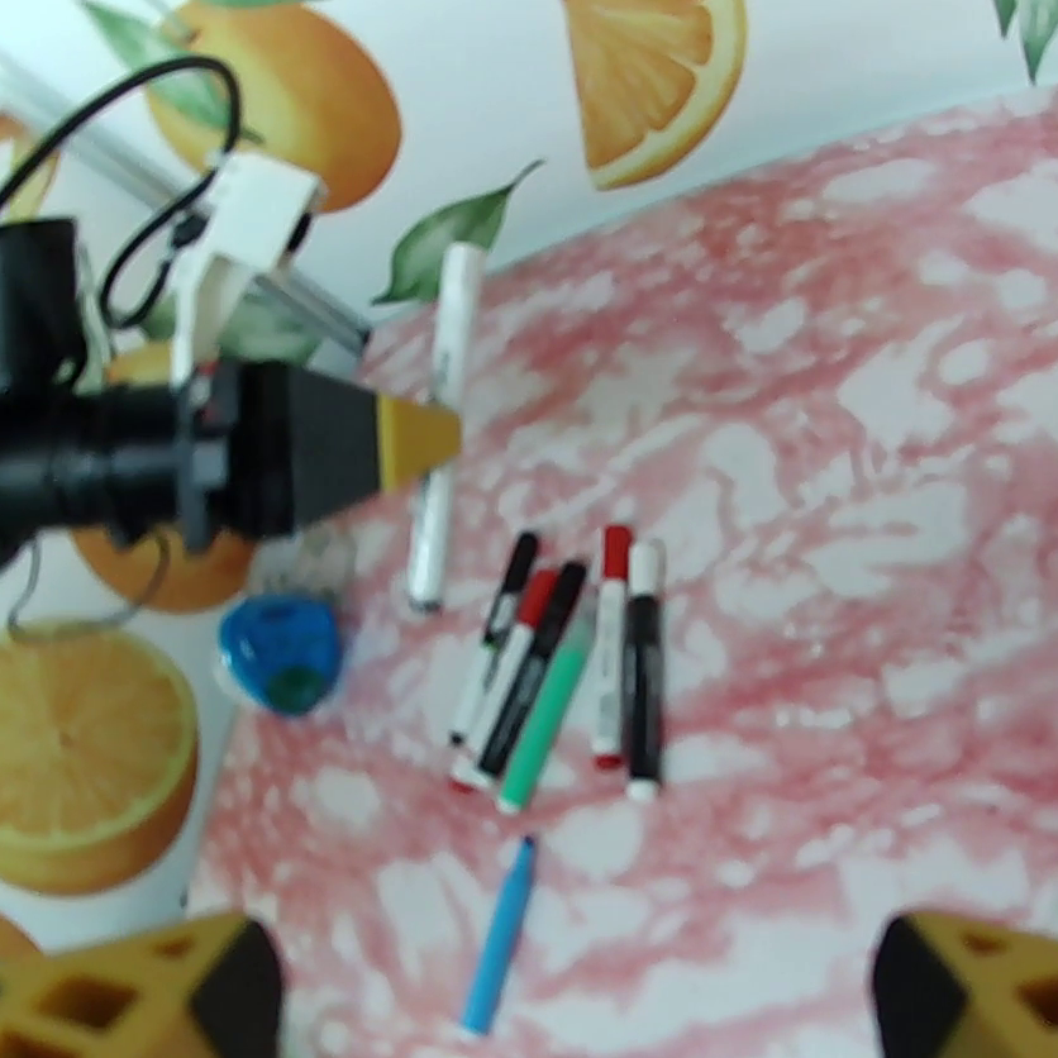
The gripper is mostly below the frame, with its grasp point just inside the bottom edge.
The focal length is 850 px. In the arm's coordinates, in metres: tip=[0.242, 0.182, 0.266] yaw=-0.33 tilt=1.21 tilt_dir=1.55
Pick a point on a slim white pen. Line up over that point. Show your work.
Slim white pen: pixel (461, 284)
Going straight down, the gripper lands at: (1008, 1000)
Gap right in the image: about -0.091 m
Gap up in the image: about 0.254 m
Image right, in the arm's axes = (cos(yaw), sin(yaw)) = (cos(-0.33), sin(-0.33)) = (0.946, -0.324)
Image up, in the arm's axes = (-sin(yaw), cos(yaw)) = (0.324, 0.946)
Move = gap right * image right + gap up * image up = -0.091 * (0.946, -0.324) + 0.254 * (0.324, 0.946) = (-0.004, 0.270) m
Target = tip + move = (0.242, 0.182) + (-0.004, 0.270) = (0.238, 0.452) m
Distance to move = sqrt((-0.004)^2 + 0.270^2) = 0.270 m
Lined up before moving (within 0.02 m)? 0.270 >= 0.02, so no
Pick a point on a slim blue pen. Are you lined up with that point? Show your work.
Slim blue pen: pixel (518, 887)
Going straight down, the gripper lands at: (1008, 1000)
Gap right in the image: about -0.242 m
Gap up in the image: about 0.096 m
Image right, in the arm's axes = (cos(yaw), sin(yaw)) = (cos(-0.33), sin(-0.33)) = (0.946, -0.324)
Image up, in the arm's axes = (-sin(yaw), cos(yaw)) = (0.324, 0.946)
Move = gap right * image right + gap up * image up = -0.242 * (0.946, -0.324) + 0.096 * (0.324, 0.946) = (-0.198, 0.169) m
Target = tip + move = (0.242, 0.182) + (-0.198, 0.169) = (0.044, 0.351) m
Distance to move = sqrt((-0.198)^2 + 0.169^2) = 0.260 m
Lined up (within 0.02 m)? 0.260 >= 0.02, so no
